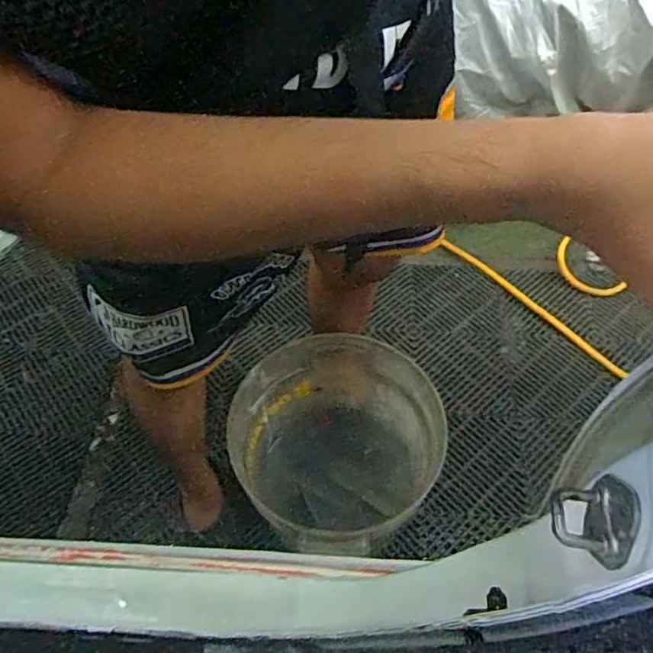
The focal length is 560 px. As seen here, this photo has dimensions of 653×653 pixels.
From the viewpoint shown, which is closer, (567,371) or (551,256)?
(567,371)

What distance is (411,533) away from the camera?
3.172ft

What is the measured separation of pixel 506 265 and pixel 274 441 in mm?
709

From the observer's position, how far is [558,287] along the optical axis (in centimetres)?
129.7

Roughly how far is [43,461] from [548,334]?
1052 mm

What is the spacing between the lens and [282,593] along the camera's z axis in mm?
639

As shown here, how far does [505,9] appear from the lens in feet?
4.456

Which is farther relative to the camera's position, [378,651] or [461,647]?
[378,651]

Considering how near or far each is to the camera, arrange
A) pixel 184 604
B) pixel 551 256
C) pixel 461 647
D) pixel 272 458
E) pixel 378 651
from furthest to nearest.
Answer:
pixel 551 256 > pixel 272 458 > pixel 184 604 > pixel 378 651 > pixel 461 647

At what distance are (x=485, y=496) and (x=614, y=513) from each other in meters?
0.746

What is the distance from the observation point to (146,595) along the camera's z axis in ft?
2.126

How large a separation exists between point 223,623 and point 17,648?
211mm

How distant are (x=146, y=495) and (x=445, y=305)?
0.734 meters

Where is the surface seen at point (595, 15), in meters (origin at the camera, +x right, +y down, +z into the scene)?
(0.618, -0.714, 1.297)

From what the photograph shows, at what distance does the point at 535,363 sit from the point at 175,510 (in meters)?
0.769

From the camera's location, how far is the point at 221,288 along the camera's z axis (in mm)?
534

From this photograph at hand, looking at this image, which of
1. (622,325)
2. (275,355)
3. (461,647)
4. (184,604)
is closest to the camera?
(461,647)

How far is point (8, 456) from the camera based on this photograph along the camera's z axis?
105.1 centimetres

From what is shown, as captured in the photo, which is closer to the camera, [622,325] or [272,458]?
[272,458]

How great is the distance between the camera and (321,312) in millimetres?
916

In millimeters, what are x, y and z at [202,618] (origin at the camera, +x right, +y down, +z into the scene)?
(-138, 325, 628)

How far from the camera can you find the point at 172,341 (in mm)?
566

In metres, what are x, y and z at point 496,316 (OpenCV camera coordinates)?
(0.379, -0.021, 1.258)
